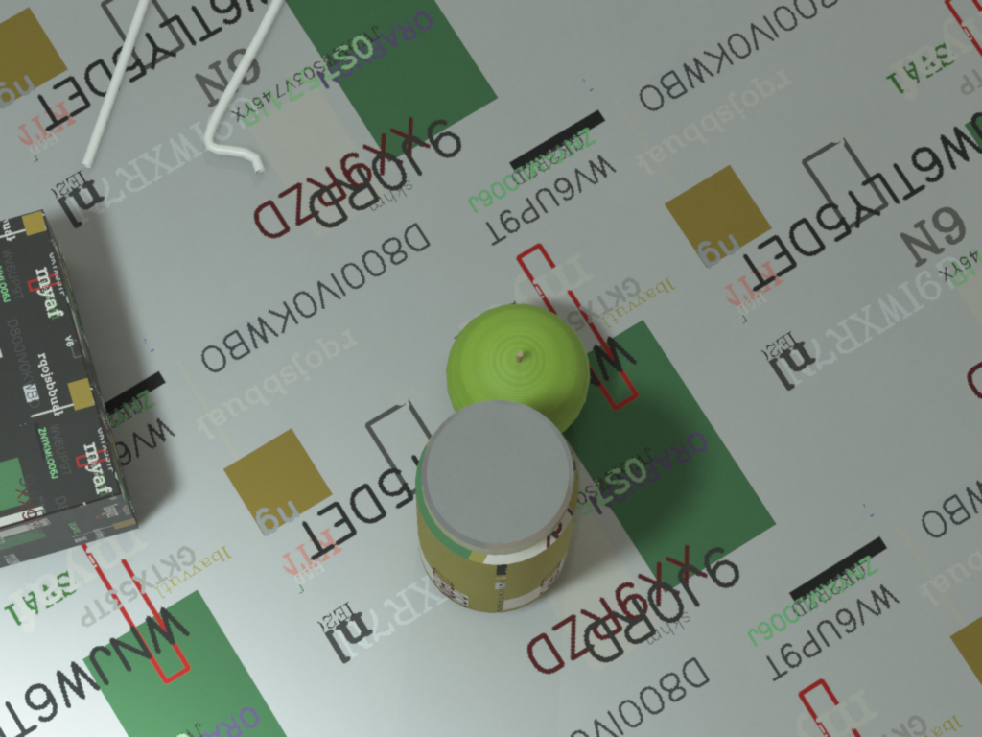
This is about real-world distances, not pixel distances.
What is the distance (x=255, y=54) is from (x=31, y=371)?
19.2 centimetres

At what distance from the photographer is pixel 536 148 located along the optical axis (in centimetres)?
140.8

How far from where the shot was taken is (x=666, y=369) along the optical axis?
1386 millimetres

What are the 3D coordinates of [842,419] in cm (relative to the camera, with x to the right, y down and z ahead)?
(14.8, 2.2, 138.1)

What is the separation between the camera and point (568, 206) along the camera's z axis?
1402 mm

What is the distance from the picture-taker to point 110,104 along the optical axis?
140.6 cm

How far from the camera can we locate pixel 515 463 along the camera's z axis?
1.232 metres

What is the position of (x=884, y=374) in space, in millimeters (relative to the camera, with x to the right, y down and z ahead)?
(167, 3, 1386)

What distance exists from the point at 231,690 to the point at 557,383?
0.186 metres

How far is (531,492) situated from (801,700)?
7.52 inches

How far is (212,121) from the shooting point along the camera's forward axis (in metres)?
1.404

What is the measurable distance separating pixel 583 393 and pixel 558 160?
4.61 inches

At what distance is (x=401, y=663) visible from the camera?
4.446 ft

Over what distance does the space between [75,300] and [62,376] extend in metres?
0.083

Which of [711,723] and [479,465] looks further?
[711,723]

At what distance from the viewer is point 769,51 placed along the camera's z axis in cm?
141.9

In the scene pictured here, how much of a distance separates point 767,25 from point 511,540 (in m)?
0.312

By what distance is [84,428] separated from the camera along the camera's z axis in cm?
130.1

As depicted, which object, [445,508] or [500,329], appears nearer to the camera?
[445,508]

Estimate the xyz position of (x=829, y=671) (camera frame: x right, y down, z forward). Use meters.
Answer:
(0.140, 0.125, 1.356)
